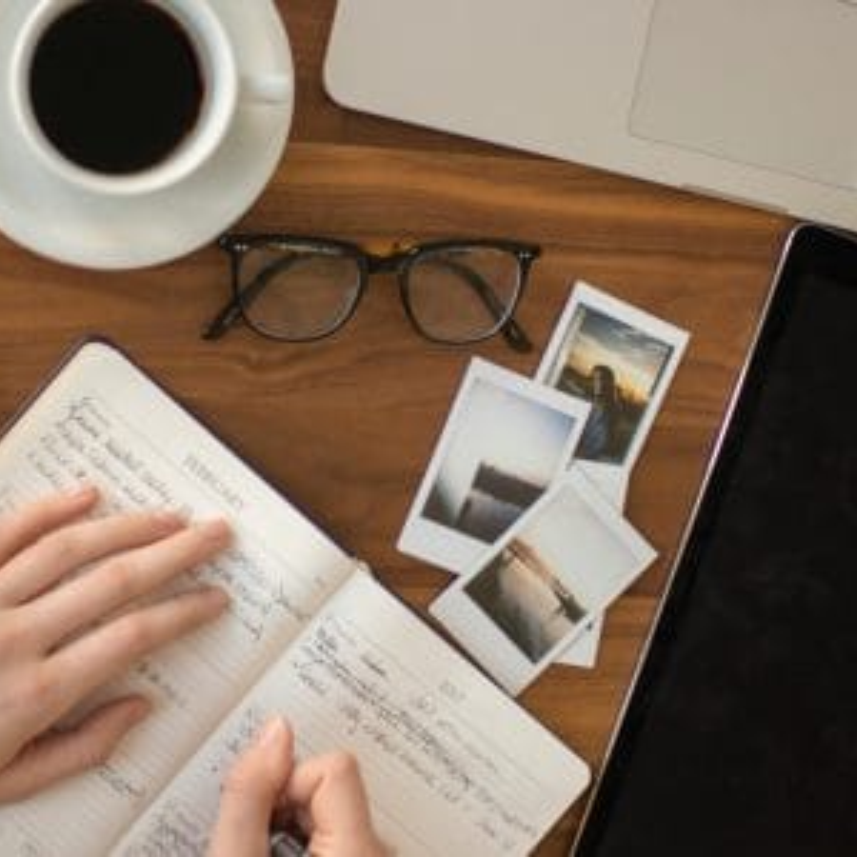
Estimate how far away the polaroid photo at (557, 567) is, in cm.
85.4
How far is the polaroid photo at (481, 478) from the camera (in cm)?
84.8
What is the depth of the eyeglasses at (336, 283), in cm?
82.4
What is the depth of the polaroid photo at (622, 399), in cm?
86.5
